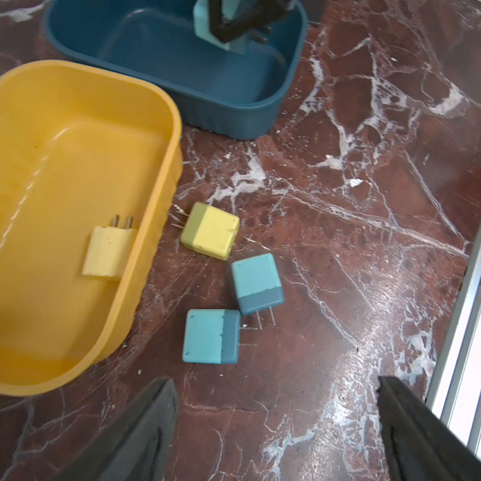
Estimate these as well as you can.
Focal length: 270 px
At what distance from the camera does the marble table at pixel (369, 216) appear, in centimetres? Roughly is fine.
30 cm
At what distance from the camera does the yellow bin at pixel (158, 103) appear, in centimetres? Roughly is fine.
25 cm
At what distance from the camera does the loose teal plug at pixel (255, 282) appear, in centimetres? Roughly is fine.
24 cm
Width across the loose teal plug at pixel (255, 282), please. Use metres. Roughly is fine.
0.04 m
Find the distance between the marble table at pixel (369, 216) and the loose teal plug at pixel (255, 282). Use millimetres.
151 mm
